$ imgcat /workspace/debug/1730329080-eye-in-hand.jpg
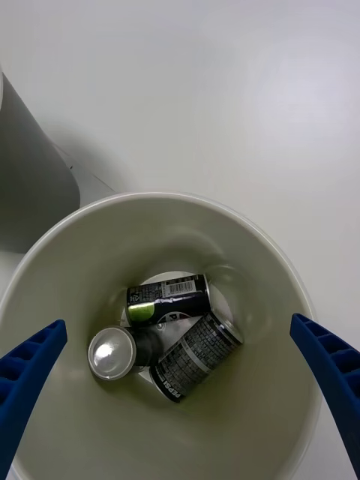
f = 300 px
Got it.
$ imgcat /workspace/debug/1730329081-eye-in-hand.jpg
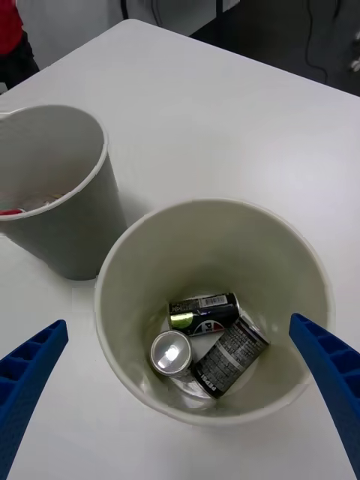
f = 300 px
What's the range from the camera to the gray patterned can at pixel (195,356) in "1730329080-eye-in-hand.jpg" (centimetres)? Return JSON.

{"estimate_cm": 31.7}

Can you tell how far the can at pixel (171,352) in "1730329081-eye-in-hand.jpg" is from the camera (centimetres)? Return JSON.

{"estimate_cm": 35.5}

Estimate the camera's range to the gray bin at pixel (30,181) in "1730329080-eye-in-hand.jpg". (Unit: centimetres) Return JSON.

{"estimate_cm": 29.6}

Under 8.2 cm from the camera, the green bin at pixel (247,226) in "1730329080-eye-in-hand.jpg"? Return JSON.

{"estimate": false}

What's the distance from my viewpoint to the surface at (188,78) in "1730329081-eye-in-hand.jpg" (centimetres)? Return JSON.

{"estimate_cm": 79.7}

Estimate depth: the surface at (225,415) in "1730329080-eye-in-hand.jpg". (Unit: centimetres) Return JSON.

{"estimate_cm": 25.2}

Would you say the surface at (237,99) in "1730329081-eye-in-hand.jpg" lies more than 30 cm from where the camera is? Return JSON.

{"estimate": true}

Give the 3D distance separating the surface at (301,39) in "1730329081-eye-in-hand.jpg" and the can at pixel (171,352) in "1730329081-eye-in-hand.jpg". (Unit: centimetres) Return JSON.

{"estimate_cm": 280.6}

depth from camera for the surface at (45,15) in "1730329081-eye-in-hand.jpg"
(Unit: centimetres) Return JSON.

{"estimate_cm": 166.9}

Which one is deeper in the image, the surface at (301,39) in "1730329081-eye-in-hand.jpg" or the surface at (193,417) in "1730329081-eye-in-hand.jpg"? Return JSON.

{"estimate": "surface at (301,39) in \"1730329081-eye-in-hand.jpg\""}

